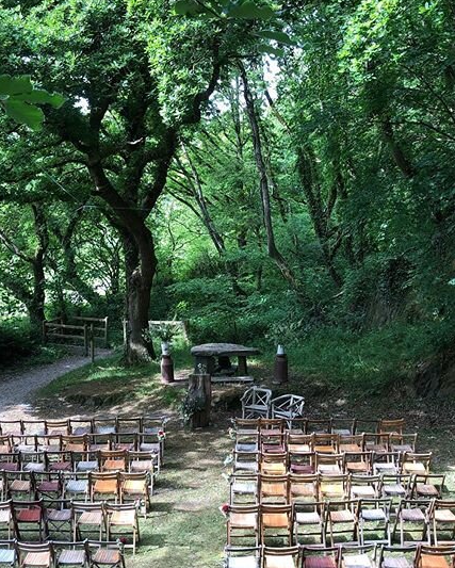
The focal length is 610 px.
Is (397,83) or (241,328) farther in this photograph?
(241,328)

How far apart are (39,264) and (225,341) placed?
8805 millimetres

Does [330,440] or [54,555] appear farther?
[330,440]

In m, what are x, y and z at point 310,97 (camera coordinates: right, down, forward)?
(1.76, -3.94, 12.63)

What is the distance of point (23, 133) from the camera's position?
12.5m

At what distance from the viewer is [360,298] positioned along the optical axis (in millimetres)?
17758

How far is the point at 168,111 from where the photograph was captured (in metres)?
11.4

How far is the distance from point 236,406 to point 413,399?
3.64 metres

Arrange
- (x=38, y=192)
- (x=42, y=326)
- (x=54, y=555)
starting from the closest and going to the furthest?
1. (x=54, y=555)
2. (x=38, y=192)
3. (x=42, y=326)

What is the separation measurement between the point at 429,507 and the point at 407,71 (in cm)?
720

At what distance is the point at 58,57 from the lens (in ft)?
34.7

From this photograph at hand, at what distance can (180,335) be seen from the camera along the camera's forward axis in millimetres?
20154

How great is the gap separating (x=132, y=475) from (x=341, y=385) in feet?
21.7

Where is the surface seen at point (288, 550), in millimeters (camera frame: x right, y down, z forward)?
(580, 2561, 6127)

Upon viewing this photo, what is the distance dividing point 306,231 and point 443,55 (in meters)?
11.4

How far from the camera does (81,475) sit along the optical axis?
8769mm

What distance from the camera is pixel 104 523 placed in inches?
287

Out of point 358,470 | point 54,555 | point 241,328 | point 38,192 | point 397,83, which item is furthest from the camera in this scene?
point 241,328

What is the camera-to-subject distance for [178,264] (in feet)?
85.8

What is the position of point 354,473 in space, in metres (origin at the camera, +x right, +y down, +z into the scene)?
(1.74, 2.59, 8.67)

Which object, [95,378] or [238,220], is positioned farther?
[238,220]

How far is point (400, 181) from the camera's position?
39.7 ft

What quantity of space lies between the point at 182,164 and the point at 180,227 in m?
5.41
